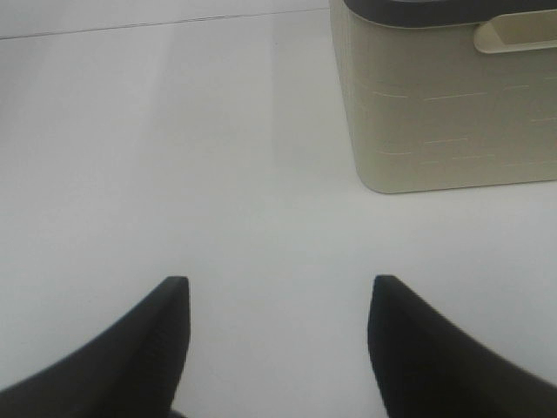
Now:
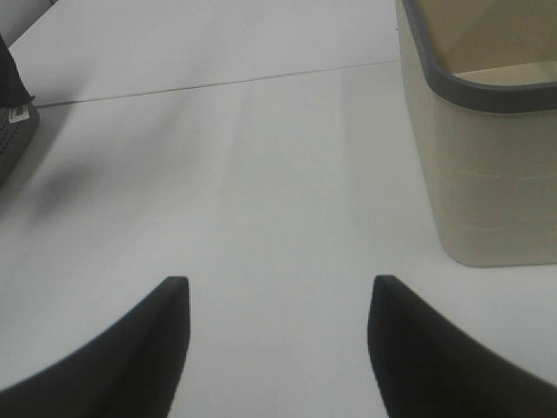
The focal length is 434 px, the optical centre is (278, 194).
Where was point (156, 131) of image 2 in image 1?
[75, 70]
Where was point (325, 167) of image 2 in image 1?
[252, 107]
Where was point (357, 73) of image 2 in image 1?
[287, 19]
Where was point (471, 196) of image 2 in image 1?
[383, 119]
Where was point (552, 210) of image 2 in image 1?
[454, 133]
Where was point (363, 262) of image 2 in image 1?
[286, 193]
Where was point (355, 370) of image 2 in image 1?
[275, 287]
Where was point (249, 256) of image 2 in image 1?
[174, 190]
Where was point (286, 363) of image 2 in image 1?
[210, 285]
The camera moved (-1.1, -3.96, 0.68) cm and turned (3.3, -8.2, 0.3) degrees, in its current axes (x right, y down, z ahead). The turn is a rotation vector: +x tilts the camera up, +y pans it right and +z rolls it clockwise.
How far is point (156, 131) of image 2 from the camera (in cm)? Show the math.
Match in image 1: (75, 70)
Lens distortion: small
Without the rotation = (75, 70) rotated by (-3.3, 8.2, -0.3) degrees = (148, 103)
Disparity in y = 103 - 131 = -28 px
Pixels from centre = 103 - 194 = -91 px
Depth = (focal length × move down - pixels from centre × move ahead) / disparity = (434 × (-3.96) - (-91) × 0.68) / (-28) = (-1718.64 - (-61.88)) / (-28) = -1656.76 / (-28) = 59.2 cm
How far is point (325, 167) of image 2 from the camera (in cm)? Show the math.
Match in image 1: (252, 107)
Lens distortion: small
Without the rotation = (252, 107) rotated by (-3.3, 8.2, -0.3) degrees = (314, 133)
Disparity in y = 133 - 167 = -34 px
Pixels from centre = 133 - 194 = -61 px
Depth = (focal length × move down - pixels from centre × move ahead) / disparity = (434 × (-3.96) - (-61) × 0.68) / (-34) = (-1718.64 - (-41.48)) / (-34) = -1677.16 / (-34) = 49.3 cm
